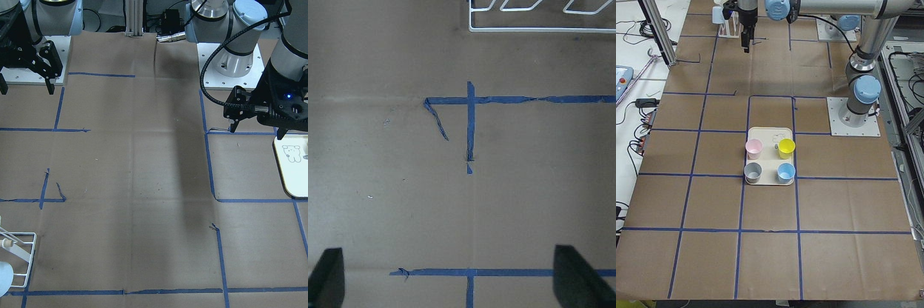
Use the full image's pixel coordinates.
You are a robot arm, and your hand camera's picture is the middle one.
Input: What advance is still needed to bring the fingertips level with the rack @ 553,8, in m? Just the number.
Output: 0.334
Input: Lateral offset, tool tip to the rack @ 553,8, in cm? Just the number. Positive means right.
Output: 16.8
